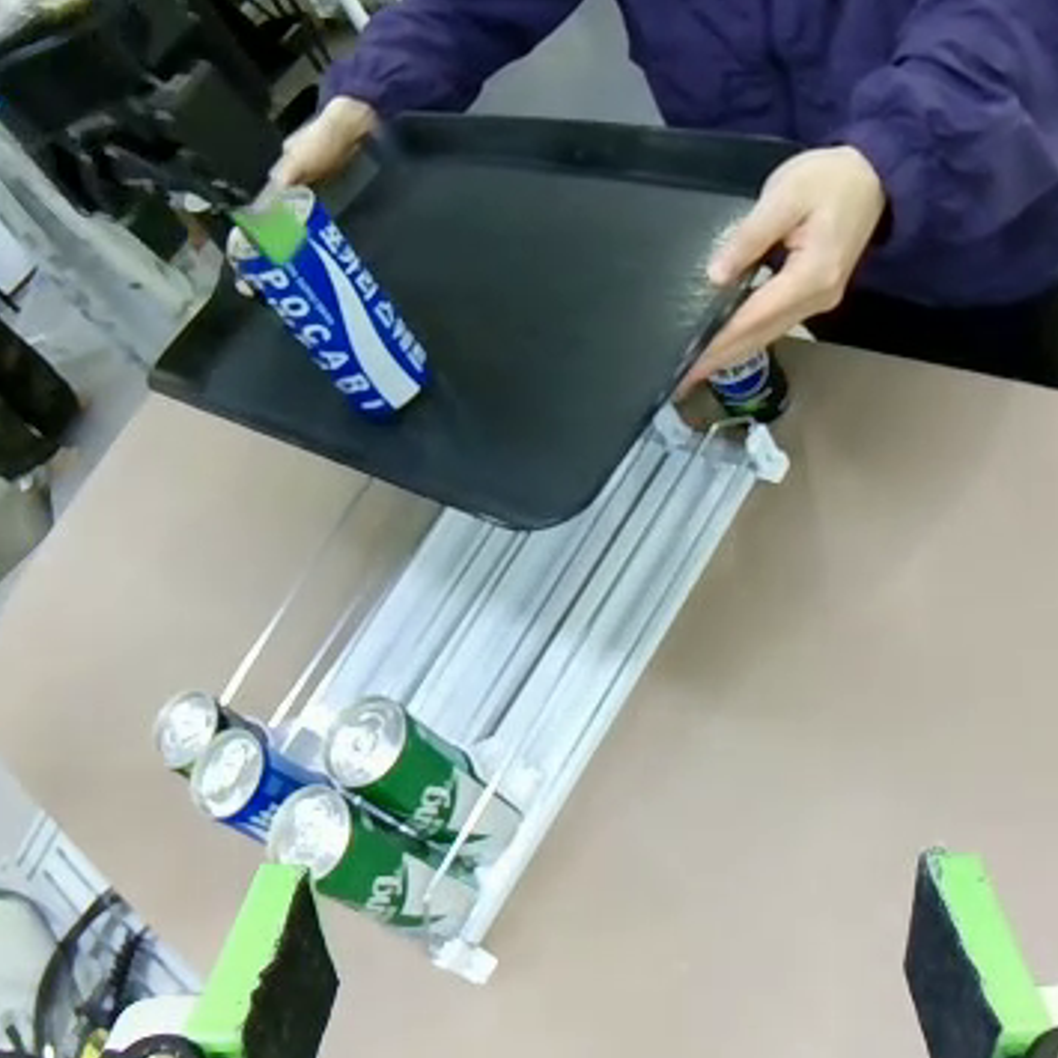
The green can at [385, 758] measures 4.5 cm across.
